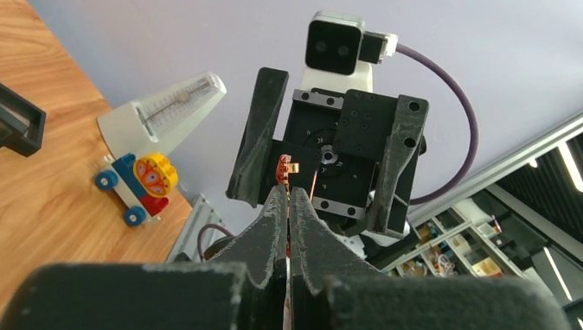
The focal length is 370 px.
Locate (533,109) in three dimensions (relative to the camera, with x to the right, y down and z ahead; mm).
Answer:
(498, -115, 758)

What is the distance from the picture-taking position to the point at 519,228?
15.077ft

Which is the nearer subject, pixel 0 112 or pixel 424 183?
pixel 0 112

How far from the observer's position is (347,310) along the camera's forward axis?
0.034 m

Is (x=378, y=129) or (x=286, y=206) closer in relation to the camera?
(x=286, y=206)

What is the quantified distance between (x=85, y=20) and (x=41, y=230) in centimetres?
45.6

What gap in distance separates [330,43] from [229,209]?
0.597 metres

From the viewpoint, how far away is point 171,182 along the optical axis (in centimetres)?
53.4

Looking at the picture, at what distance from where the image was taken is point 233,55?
0.711m

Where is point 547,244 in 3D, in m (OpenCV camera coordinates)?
(2.995, 0.925, 4.359)

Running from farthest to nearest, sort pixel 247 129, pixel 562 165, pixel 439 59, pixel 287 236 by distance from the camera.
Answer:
pixel 562 165 > pixel 439 59 > pixel 247 129 > pixel 287 236

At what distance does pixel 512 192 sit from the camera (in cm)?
493.2

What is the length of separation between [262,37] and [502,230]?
492.2 centimetres

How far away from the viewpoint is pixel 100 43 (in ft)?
2.283

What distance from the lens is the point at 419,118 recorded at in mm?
255

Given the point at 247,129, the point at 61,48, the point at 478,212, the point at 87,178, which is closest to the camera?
the point at 247,129

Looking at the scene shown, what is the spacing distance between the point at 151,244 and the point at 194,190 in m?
0.252

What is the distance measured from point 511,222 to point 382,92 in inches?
188.93

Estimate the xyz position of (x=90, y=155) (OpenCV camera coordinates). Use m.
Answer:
(-0.292, -0.015, 0.541)

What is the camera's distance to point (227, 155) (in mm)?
779

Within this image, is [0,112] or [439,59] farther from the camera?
[439,59]

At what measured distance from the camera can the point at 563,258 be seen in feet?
13.774

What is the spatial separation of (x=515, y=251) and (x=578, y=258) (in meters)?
0.606
